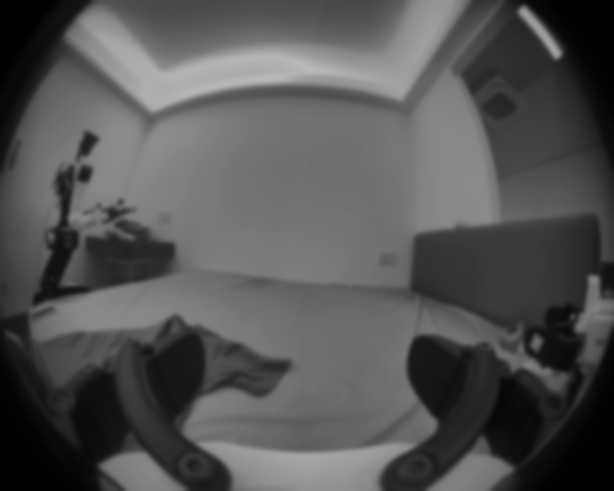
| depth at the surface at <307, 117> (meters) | 1.5 |
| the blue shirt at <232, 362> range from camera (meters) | 0.4 |
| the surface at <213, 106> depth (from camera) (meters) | 1.5 |
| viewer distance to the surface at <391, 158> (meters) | 1.5 |
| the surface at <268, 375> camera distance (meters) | 0.4 |
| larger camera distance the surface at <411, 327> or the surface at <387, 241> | surface at <387, 241> |
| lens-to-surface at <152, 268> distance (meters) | 1.4 |
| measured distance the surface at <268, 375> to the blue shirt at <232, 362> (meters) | 0.1 |
